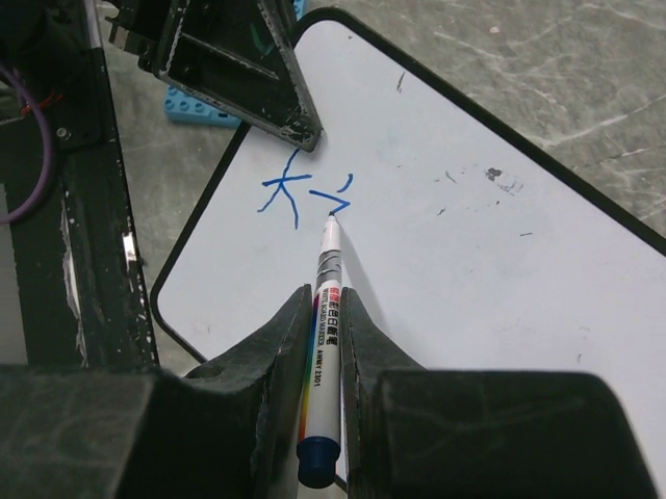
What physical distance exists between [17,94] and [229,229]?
38.8cm

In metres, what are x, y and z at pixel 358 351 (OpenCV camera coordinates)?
(0.004, 0.023, 0.089)

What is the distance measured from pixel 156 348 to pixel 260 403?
14.92 inches

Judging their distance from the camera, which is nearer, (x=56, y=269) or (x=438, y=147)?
(x=438, y=147)

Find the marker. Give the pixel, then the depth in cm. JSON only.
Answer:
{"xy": [326, 281], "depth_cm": 15.2}

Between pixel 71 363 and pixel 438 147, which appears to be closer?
pixel 438 147

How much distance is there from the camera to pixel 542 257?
17.9 cm

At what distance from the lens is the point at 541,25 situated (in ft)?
1.513

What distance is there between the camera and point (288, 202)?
21.2 cm

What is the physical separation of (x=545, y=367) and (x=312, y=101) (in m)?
0.166

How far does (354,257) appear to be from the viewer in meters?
0.205

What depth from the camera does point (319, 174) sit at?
20.4cm

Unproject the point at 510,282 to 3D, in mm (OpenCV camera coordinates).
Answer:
(77, 16, 185)

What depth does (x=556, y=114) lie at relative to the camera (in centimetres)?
44.0

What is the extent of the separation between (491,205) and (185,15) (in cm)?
16.3

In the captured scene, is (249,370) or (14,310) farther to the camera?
(14,310)

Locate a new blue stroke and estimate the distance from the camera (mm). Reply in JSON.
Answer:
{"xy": [339, 190], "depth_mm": 202}

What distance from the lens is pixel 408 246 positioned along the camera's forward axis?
0.196 m

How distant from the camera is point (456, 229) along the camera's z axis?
188 millimetres
